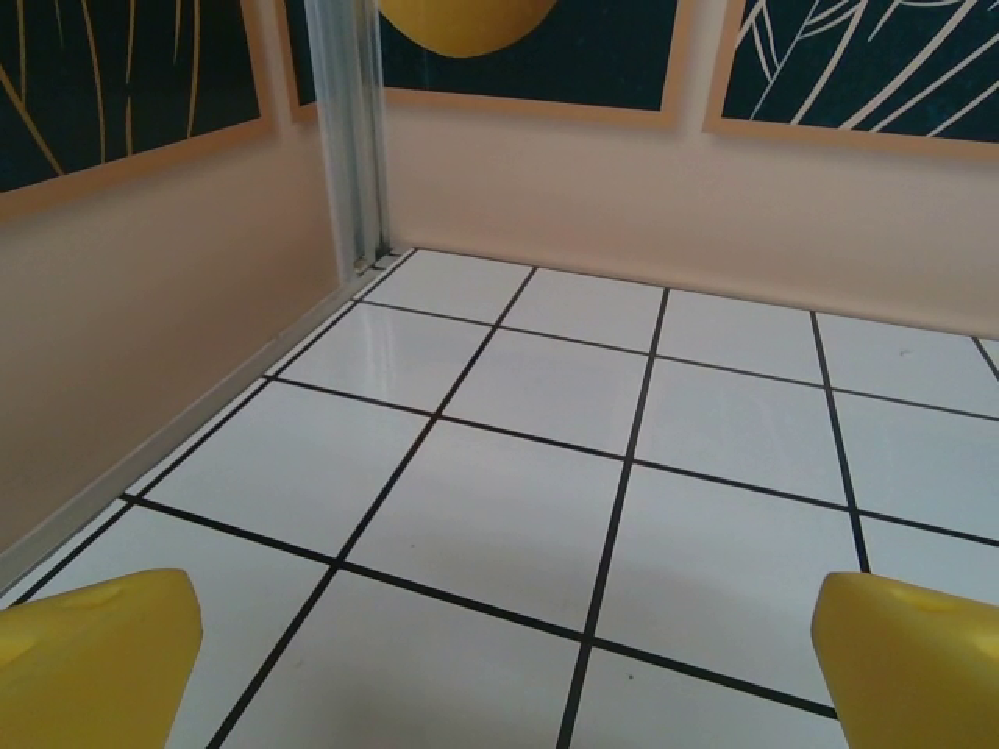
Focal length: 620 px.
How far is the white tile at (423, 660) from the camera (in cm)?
21.2
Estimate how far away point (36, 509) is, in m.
0.286
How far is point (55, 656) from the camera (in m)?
0.069
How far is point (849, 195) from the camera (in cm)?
42.5
